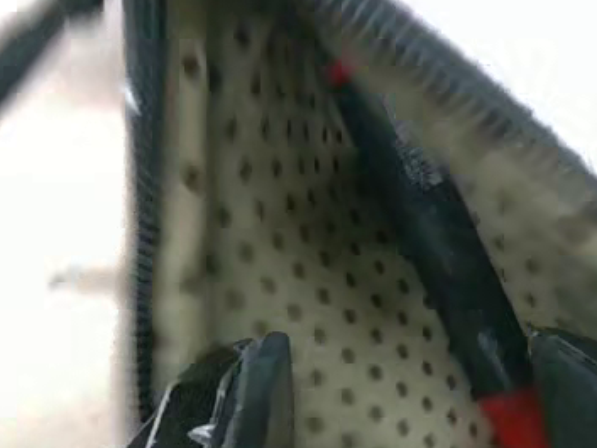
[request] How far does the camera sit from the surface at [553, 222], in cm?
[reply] ~8.1 cm
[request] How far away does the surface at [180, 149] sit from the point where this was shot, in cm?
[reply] ~9.7 cm
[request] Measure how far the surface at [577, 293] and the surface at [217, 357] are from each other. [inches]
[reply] ~1.9 in
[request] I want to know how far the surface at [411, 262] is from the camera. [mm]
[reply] ~128 mm
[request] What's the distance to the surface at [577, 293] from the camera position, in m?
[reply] ~0.087 m
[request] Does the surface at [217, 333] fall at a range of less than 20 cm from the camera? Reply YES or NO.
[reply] YES
